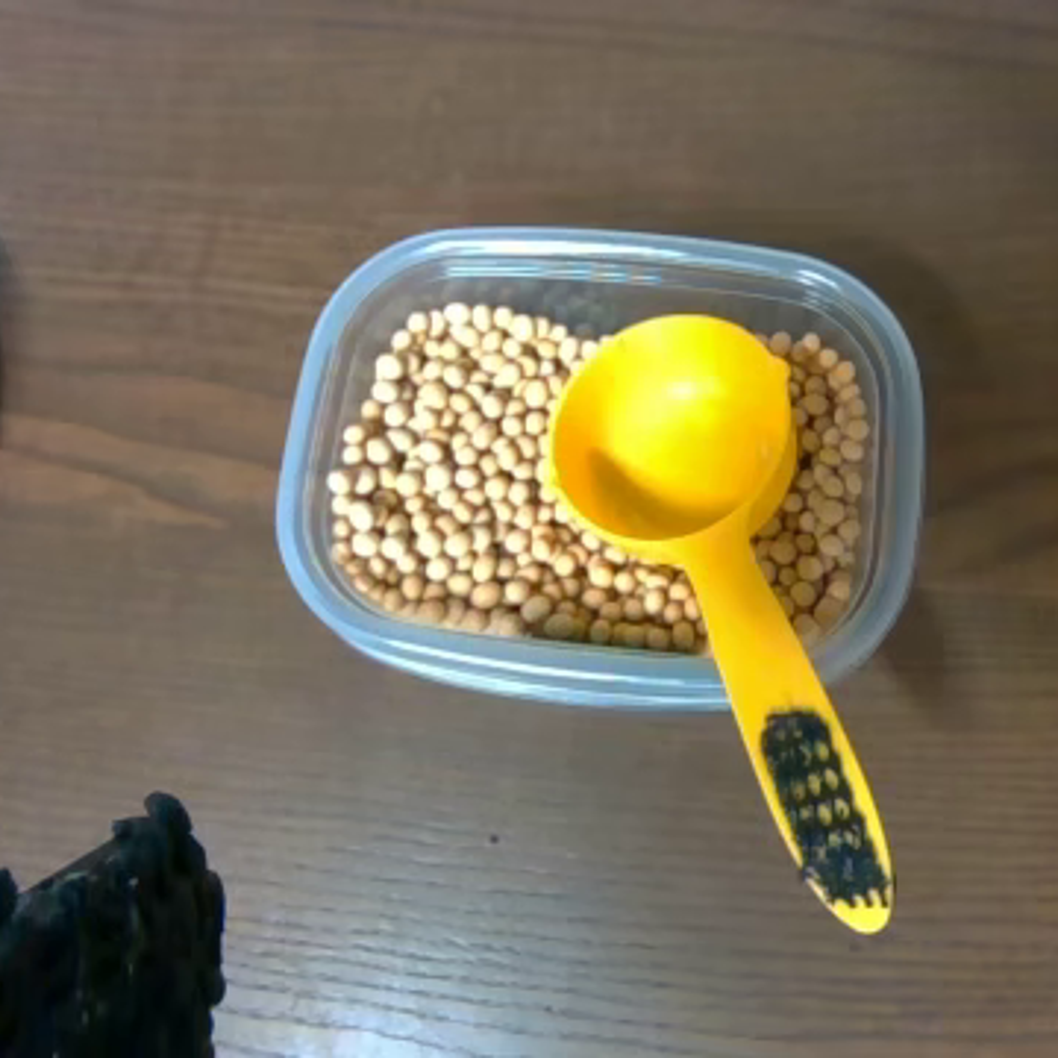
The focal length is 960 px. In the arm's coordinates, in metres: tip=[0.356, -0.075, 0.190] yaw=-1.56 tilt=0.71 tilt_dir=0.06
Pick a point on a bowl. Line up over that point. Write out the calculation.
Bowl: pixel (598, 280)
Where the gripper would land: (680, 825)
Offset right in the image ≈ -0.020 m
Offset up in the image ≈ 0.143 m
Image right, in the arm's axes = (cos(yaw), sin(yaw)) = (cos(-1.56), sin(-1.56)) = (0.011, -1.000)
Image up, in the arm's axes = (-sin(yaw), cos(yaw)) = (1.000, 0.011)
Move = offset right × image right + offset up × image up = -0.020 × (0.011, -1.000) + 0.143 × (1.000, 0.011) = (0.143, 0.022) m
Goal = tip + move = (0.356, -0.075) + (0.143, 0.022) = (0.499, -0.053) m
Length of the move = √(0.143² + 0.022²) = 0.145 m
Lined up before moving (within 0.02 m)? 0.145 ≥ 0.02, so no
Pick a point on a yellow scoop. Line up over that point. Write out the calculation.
Yellow scoop: pixel (671, 427)
Where the gripper would land: (680, 825)
Offset right in the image ≈ -0.001 m
Offset up in the image ≈ 0.106 m
Image right, in the arm's axes = (cos(yaw), sin(yaw)) = (cos(-1.56), sin(-1.56)) = (0.011, -1.000)
Image up, in the arm's axes = (-sin(yaw), cos(yaw)) = (1.000, 0.011)
Move = offset right × image right + offset up × image up = -0.001 × (0.011, -1.000) + 0.106 × (1.000, 0.011) = (0.106, 0.002) m
Goal = tip + move = (0.356, -0.075) + (0.106, 0.002) = (0.462, -0.073) m
Length of the move = √(0.106² + 0.002²) = 0.106 m
Lined up before moving (within 0.02 m)? 0.106 ≥ 0.02, so no
